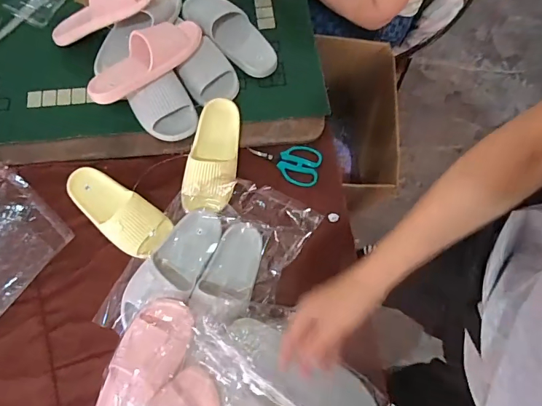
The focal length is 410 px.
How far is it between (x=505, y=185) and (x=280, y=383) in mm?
435

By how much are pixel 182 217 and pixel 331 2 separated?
58.7 centimetres

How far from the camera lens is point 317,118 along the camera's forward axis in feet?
2.91

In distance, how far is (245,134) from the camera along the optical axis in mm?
860

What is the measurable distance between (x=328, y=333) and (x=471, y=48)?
1.65 meters

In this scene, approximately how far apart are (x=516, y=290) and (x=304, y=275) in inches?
19.39

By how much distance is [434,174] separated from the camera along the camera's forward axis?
1.57 metres

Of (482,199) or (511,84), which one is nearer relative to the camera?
(482,199)

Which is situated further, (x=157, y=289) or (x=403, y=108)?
(x=403, y=108)

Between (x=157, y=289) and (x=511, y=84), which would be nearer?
(x=157, y=289)

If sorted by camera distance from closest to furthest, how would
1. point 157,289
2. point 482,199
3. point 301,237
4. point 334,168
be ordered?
point 482,199, point 157,289, point 301,237, point 334,168

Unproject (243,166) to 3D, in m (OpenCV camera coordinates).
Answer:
(-0.062, -0.076, 0.843)

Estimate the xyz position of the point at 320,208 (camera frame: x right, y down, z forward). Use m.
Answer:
(0.095, 0.010, 0.853)

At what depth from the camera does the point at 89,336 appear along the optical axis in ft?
2.40

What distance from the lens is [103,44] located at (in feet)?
2.70

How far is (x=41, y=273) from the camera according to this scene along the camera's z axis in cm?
74.0

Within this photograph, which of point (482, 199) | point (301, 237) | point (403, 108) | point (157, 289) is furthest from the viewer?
point (403, 108)

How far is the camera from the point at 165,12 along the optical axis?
86.8cm

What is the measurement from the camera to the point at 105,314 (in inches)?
27.80

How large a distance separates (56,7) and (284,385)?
3.087ft

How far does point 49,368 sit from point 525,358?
73.1 cm

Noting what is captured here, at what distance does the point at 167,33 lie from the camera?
79.3 cm

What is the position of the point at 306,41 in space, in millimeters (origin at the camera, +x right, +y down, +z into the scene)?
(77, -382, 965)
